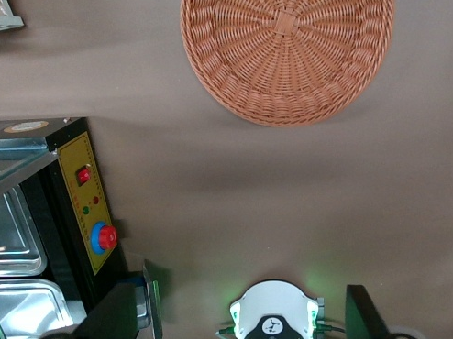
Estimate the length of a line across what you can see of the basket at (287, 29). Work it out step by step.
Real size ≈ 28.9 cm
Opposite edges: (183, 38), (390, 38)
Apparent size = 390 − 183 = 207 px
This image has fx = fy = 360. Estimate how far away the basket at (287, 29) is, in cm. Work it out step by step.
Depth = focal length × real size / apparent size = 360 × 28.9 / 207 = 50.3 cm
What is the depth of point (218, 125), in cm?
60.7
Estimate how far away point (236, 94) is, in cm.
54.8
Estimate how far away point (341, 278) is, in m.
0.739
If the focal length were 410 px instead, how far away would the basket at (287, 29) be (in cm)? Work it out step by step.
Depth = focal length × real size / apparent size = 410 × 28.9 / 207 = 57.2 cm
